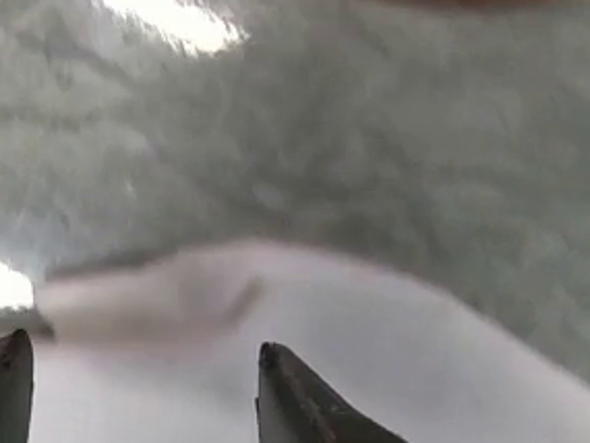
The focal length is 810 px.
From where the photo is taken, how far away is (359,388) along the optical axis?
222 mm

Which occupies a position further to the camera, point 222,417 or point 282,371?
point 222,417

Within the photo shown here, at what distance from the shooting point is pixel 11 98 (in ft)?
0.67

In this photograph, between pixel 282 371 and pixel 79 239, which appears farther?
pixel 79 239

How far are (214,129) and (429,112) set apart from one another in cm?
5.4

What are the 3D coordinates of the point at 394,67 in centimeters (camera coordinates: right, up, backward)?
(2.4, 3.8, -20.9)

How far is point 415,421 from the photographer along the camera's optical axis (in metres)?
0.23

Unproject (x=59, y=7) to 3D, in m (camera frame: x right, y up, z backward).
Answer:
(-0.060, 0.054, -0.201)

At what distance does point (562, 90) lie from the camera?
21.3 cm

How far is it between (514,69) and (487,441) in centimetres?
9.9

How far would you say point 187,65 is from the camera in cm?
20.6

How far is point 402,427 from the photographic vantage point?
22.5 cm

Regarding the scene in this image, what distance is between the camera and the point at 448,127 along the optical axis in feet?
0.70

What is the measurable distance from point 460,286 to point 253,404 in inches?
2.49

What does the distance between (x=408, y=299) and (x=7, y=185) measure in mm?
110

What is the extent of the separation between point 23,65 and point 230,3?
0.06m

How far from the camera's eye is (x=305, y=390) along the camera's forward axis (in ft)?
0.38

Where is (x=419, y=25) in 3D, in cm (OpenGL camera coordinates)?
(3.0, 4.8, -20.8)

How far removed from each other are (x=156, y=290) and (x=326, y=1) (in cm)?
8.6

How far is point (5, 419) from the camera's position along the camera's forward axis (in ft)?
0.40
